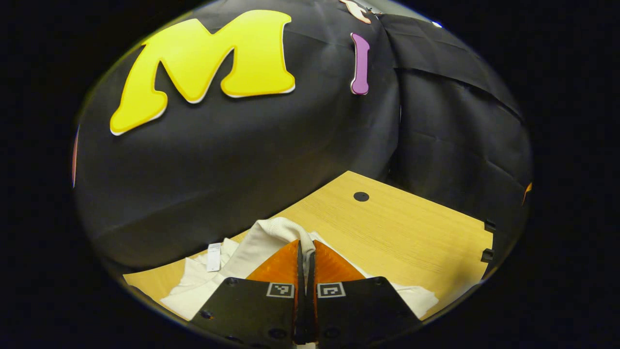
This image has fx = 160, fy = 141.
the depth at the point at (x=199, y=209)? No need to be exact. approximately 24 centimetres
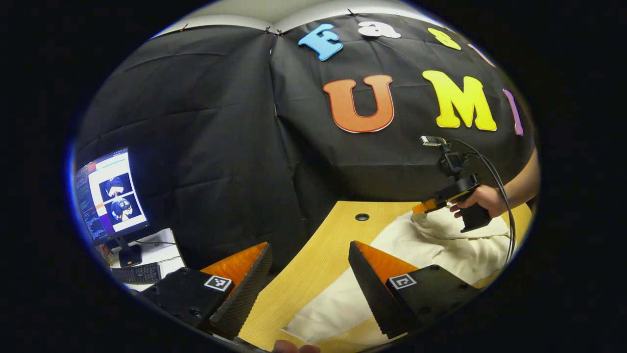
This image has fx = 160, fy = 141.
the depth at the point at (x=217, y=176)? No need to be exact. approximately 54 centimetres
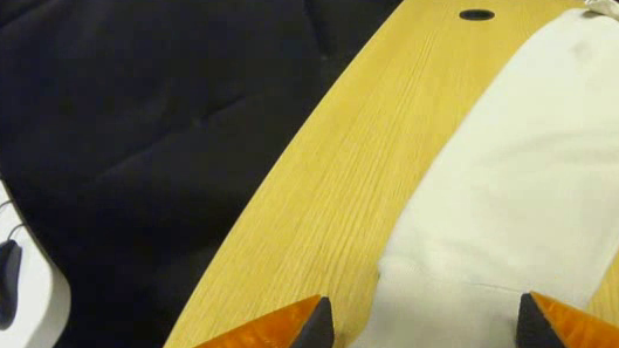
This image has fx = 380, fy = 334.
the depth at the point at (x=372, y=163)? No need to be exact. approximately 25 centimetres
